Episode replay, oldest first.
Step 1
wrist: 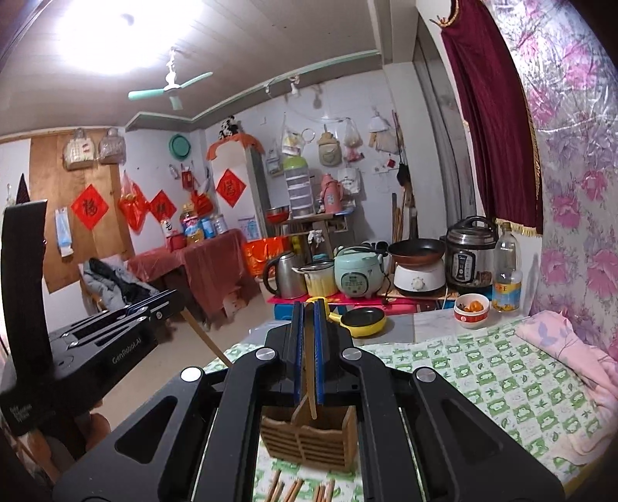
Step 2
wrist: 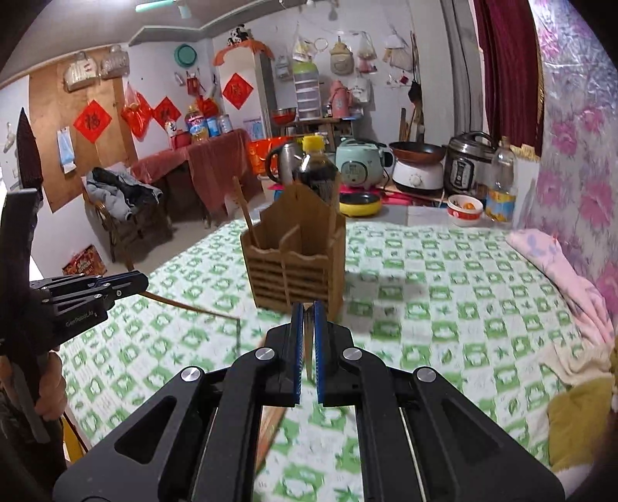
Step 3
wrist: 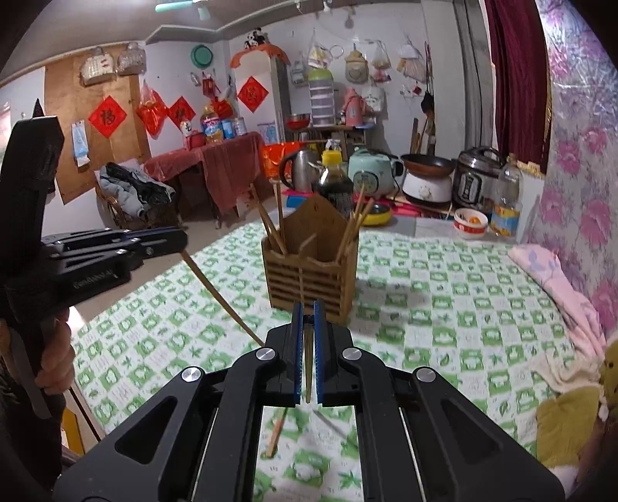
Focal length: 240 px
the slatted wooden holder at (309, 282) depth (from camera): 0.374 m.
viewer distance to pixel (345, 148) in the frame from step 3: 2.083 m.
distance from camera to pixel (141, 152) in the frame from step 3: 1.879 m.
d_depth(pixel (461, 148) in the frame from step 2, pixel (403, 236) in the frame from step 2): 0.165 m.
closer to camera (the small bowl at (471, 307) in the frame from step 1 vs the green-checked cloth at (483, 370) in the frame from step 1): The green-checked cloth.
